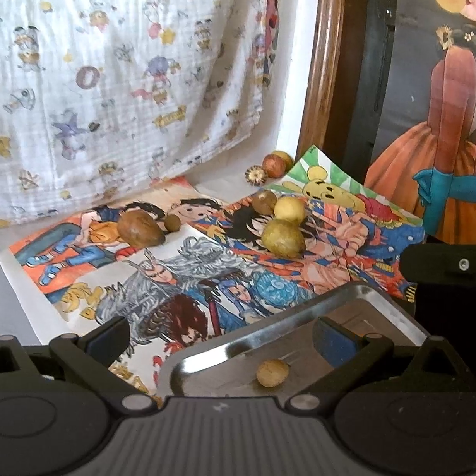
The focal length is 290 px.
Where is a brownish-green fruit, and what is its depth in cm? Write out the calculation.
Pixel: (281, 238)
Edge pixels: (264, 230), (306, 248)
Size in the image = sqrt((306 - 264)^2 + (248 - 230)^2) = 46 px
Actual size ≈ 6.6 cm
Distance from the camera = focal length * actual size / size in the image = 290 * 6.6 / 46 = 41.6 cm
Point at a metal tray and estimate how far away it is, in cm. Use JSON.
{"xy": [221, 365], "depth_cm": 25.6}
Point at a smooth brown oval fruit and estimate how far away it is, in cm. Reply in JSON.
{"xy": [137, 227], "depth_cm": 37.6}
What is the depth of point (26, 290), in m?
0.299
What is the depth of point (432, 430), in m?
0.040
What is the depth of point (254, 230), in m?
0.485
